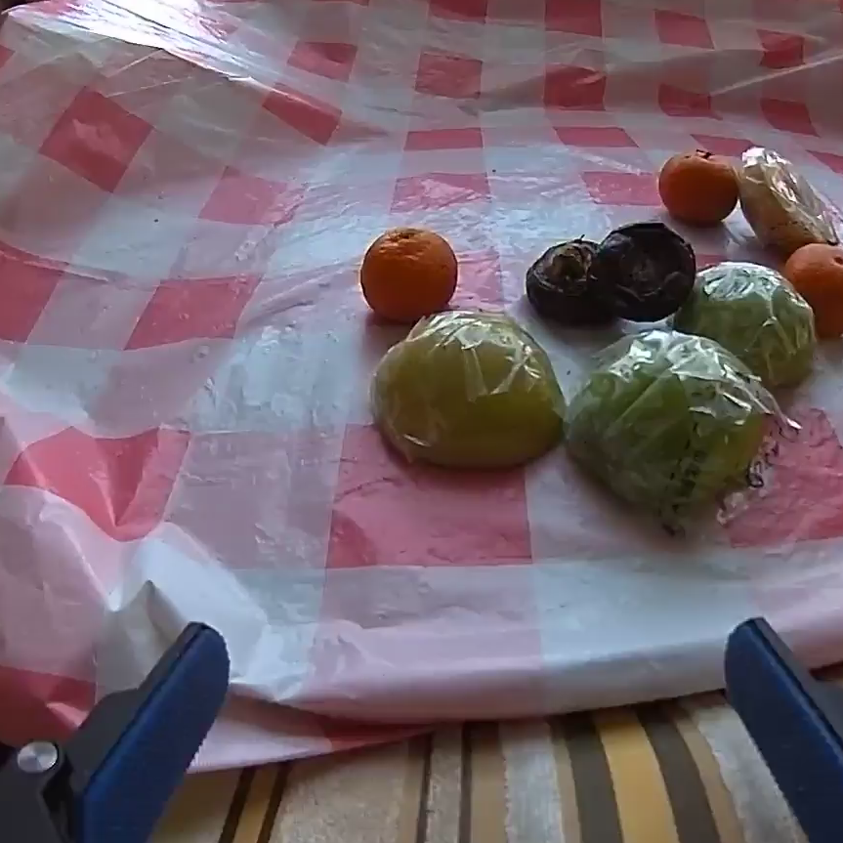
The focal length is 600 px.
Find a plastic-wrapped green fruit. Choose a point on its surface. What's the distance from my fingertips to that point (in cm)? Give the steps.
Where the fingertips would meet: pixel (476, 616), depth: about 13.1 cm
Plastic-wrapped green fruit: pixel (467, 392), depth: about 17.3 cm
Ahead = object depth - fingertip depth = 17.3 - 13.1 = 4.2 cm
Right of the fingertips: about -0.3 cm
Down from the fingertips: about -5.4 cm
Distance = sqrt(ahead^2 + right^2 + down^2) = sqrt(4.2^2 + (-0.3)^2 + (-5.4)^2) = 6.8 cm
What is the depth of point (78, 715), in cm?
10.8
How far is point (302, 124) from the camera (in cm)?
36.3
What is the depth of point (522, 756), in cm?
12.1
